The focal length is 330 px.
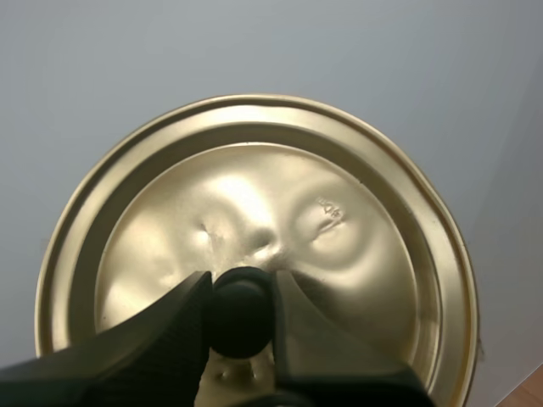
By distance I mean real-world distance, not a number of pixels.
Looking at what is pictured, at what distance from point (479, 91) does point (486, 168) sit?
9.1 cm

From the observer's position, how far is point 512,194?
1.349ft

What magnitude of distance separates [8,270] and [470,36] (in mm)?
519

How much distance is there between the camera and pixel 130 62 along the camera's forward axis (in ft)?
1.018

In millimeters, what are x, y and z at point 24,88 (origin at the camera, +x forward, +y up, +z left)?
(308, 104, 237)

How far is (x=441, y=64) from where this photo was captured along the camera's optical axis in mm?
339

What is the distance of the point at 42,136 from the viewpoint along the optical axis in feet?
1.021

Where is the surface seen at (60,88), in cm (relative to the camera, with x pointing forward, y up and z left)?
(30.9, 10.4, 20.3)

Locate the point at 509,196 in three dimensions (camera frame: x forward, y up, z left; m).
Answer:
(0.410, 0.003, -0.292)

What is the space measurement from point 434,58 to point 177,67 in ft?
0.844

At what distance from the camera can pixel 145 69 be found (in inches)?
12.32

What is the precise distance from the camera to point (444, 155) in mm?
365

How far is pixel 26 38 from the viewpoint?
30.7 centimetres

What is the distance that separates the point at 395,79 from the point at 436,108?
2.34 inches

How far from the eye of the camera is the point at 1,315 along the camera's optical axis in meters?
0.322

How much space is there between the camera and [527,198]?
422mm

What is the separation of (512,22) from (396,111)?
16.4cm

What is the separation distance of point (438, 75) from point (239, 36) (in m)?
0.206
